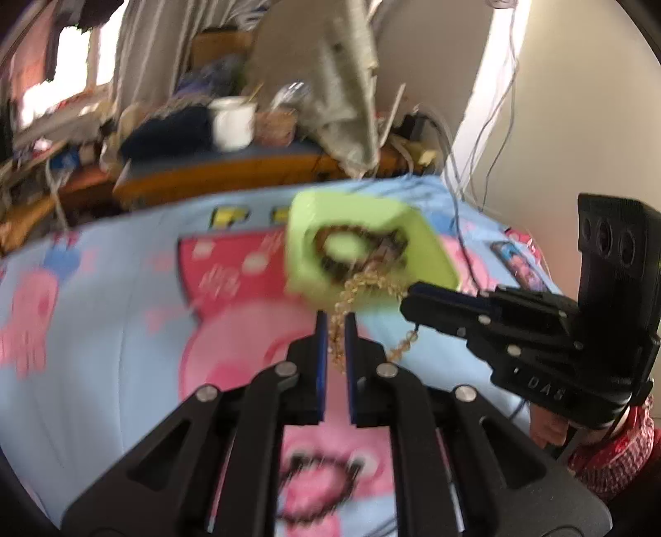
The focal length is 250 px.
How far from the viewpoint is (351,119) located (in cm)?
41.2

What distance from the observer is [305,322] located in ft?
0.752

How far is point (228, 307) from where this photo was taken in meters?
0.223

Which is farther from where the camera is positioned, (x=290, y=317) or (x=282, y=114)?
(x=282, y=114)

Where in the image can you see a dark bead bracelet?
(318, 488)

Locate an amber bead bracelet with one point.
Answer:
(351,289)

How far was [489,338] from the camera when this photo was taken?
9.8 cm

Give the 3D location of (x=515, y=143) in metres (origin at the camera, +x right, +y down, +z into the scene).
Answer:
(0.448, -0.291, 0.461)

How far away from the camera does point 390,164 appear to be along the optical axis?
0.520 metres

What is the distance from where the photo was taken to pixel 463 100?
1.416 feet

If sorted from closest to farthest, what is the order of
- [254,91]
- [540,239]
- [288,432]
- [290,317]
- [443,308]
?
[443,308] → [288,432] → [290,317] → [254,91] → [540,239]

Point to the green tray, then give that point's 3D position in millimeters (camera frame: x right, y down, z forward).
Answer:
[372, 223], at (51, -51, 340)

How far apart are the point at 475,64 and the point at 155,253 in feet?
2.224

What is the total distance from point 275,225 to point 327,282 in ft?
0.397

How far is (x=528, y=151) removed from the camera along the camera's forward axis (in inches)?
17.18

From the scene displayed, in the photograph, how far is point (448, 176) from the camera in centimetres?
55.1

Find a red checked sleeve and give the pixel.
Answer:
[612, 455]

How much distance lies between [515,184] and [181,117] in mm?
731

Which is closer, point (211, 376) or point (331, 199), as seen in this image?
point (211, 376)

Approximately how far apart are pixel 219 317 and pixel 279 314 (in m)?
0.057

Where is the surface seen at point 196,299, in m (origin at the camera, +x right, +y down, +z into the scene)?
(-0.135, 0.038, 0.220)
